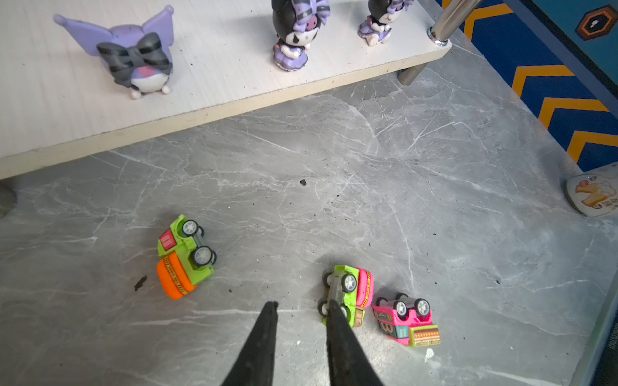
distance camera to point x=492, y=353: 234mm
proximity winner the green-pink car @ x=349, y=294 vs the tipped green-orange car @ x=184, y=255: the tipped green-orange car
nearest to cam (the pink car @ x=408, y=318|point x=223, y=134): the pink car @ x=408, y=318
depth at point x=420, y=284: 235mm
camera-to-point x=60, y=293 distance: 148mm
